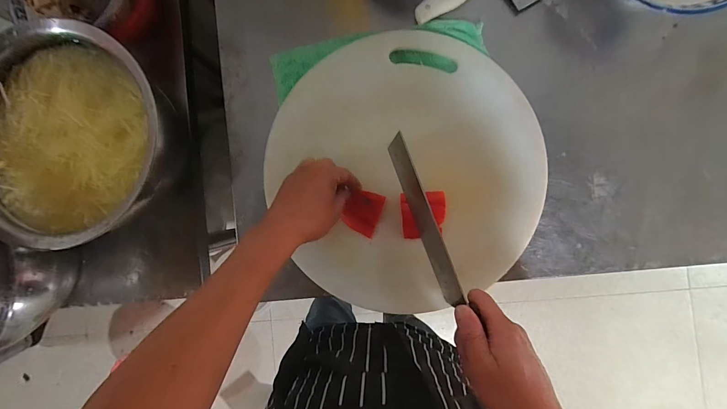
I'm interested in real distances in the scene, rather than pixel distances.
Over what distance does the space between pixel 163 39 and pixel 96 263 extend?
0.412m

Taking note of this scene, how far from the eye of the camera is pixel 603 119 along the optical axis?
45.3cm

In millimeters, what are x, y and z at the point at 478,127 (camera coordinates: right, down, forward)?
(150, -99, 441)

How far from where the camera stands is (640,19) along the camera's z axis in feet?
1.515

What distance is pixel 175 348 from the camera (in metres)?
0.285

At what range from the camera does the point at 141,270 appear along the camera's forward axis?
2.071 ft

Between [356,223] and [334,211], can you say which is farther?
[356,223]

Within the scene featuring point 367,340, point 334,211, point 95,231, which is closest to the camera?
point 334,211

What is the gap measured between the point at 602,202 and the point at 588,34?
0.230 metres

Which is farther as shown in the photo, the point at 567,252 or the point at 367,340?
the point at 367,340

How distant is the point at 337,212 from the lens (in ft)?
1.292

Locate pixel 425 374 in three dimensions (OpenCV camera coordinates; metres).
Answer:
(0.080, 0.219, 0.438)

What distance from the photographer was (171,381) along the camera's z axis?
268 millimetres

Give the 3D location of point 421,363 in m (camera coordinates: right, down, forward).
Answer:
(0.080, 0.219, 0.468)

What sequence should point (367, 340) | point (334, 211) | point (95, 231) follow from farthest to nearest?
1. point (367, 340)
2. point (95, 231)
3. point (334, 211)

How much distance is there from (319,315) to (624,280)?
3.929ft

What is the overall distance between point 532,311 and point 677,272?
0.559 m

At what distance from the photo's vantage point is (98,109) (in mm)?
467

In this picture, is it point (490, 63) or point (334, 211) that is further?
point (490, 63)

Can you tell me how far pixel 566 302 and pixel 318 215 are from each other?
1.278 meters

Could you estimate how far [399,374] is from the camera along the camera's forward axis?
41.5 centimetres

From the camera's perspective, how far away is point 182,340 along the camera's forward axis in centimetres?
28.9

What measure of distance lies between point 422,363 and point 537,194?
0.277 metres
